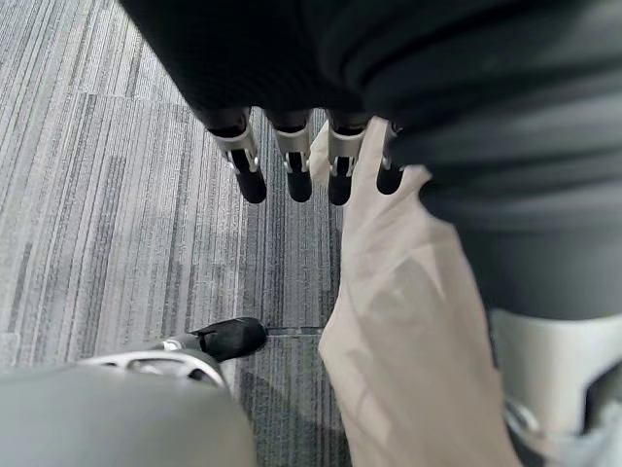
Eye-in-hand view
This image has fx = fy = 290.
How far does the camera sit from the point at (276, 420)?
21.0 inches
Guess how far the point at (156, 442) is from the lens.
5.6 inches
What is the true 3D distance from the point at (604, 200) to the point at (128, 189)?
26.9 inches
